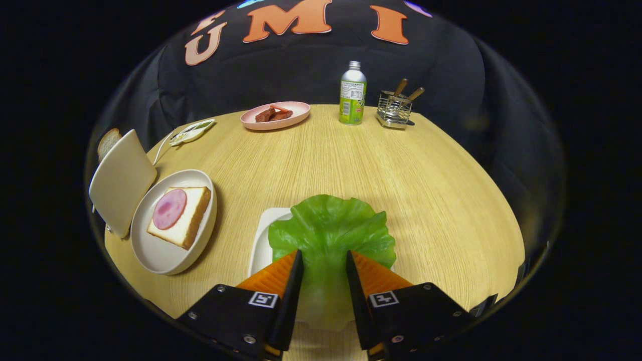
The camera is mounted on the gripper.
the white tray at (263,240) depth (from camera): 6 inches
sensor-to-point (445,191) distance: 9 inches
point (310,242) distance to camera: 6 inches
lens-to-point (380,194) distance: 9 inches
point (248,259) z distance from camera: 6 inches
camera range to point (223,240): 6 inches
estimated depth of point (296,91): 23 inches
